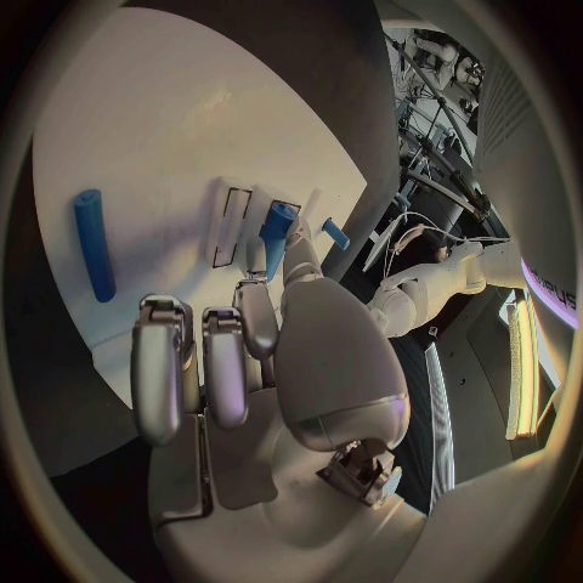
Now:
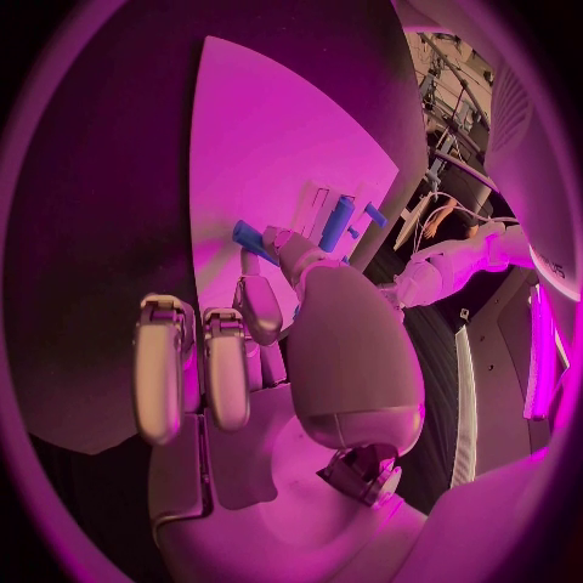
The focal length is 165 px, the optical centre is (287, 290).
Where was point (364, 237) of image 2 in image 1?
[326, 261]
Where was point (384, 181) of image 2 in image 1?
[348, 194]
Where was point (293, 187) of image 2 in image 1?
[190, 187]
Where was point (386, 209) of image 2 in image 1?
[353, 229]
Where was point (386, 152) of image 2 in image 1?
[351, 156]
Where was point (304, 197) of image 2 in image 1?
[215, 203]
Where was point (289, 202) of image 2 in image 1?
[188, 210]
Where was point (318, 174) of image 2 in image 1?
[237, 168]
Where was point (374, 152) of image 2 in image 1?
[334, 151]
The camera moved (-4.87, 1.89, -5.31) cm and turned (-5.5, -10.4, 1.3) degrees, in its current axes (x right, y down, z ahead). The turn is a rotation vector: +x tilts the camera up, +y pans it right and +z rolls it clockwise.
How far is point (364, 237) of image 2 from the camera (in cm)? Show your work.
Same point in image 1: (326, 261)
Lens distortion: too large to triangulate
Depth ~ 41.8 cm
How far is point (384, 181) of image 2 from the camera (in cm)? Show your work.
Same point in image 1: (348, 194)
Lens distortion: too large to triangulate
Depth ~ 25.7 cm
